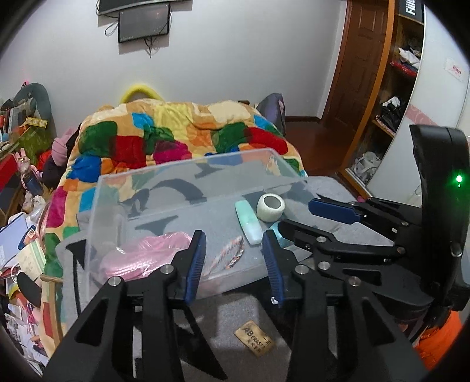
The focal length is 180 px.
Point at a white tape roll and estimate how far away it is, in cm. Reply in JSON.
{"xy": [270, 207], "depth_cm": 26.2}
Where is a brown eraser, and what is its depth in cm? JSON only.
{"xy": [254, 342], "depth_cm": 13.1}
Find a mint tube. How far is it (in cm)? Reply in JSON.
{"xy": [248, 225], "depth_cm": 23.3}
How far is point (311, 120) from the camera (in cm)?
220.9
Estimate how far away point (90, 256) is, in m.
0.115
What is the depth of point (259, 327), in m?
0.151
